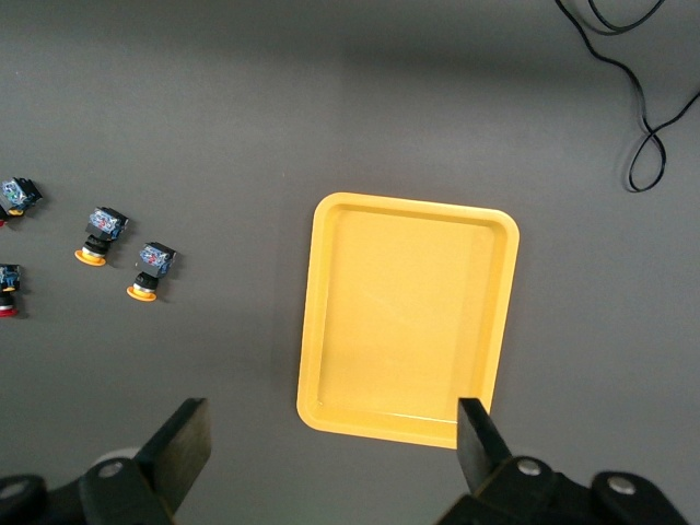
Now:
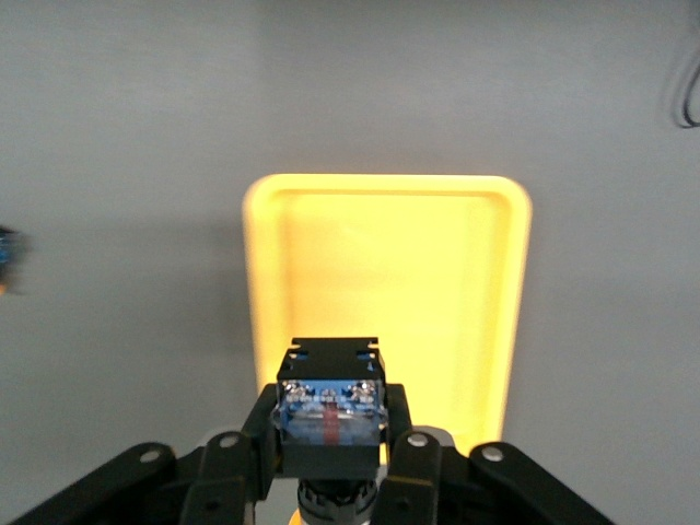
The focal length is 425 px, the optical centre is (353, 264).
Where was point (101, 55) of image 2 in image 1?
[225, 99]
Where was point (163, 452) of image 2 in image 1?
on the gripper
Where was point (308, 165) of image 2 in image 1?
[360, 191]
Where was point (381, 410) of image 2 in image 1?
moved
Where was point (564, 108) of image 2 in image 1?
[547, 169]
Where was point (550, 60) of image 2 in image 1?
[538, 136]
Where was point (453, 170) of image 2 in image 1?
[465, 204]
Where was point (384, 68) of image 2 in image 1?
[422, 129]
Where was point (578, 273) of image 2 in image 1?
[555, 293]
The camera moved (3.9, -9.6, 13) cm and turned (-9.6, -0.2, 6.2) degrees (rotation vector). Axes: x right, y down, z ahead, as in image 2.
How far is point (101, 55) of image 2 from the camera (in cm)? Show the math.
Same point in image 1: (225, 99)
Lens distortion: small
Without the rotation = (225, 99) rotated by (9.6, 0.2, -6.2) degrees = (194, 27)
Parallax in x = 194 − 101 = 93 px
Pixels from centre = 194 − 353 = -159 px
Depth = (focal length × move right − pixels from centre × move ahead) / parallax = (425 × 3.9 − (-159) × 13) / 93 = (1657.5 − (-2067)) / 93 = 3724.5 / 93 = 40.0 cm
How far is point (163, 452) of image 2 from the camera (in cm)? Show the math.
Same point in image 1: it moves with the camera, so can't triangulate
Depth ≈ 11.1 cm
